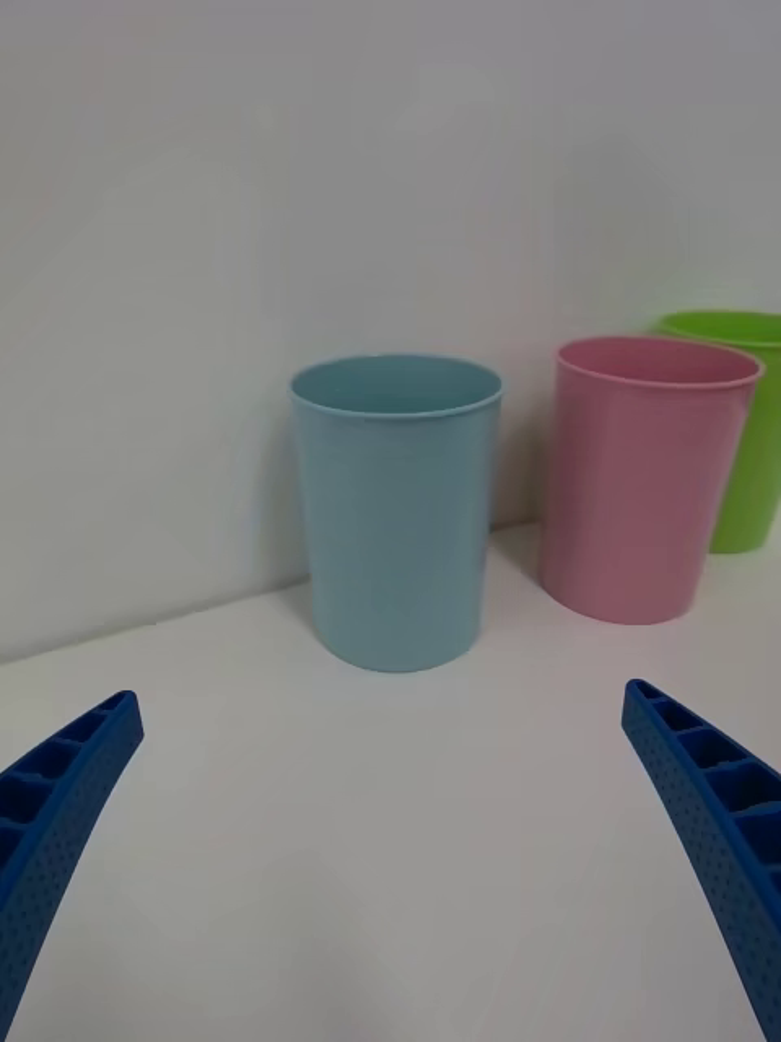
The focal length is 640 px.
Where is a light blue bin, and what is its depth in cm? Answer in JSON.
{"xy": [397, 479], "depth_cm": 44.0}
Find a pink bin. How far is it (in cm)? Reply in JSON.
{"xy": [641, 461], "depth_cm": 50.8}
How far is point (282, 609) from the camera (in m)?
0.609
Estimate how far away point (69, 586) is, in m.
0.548
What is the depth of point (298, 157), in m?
0.479
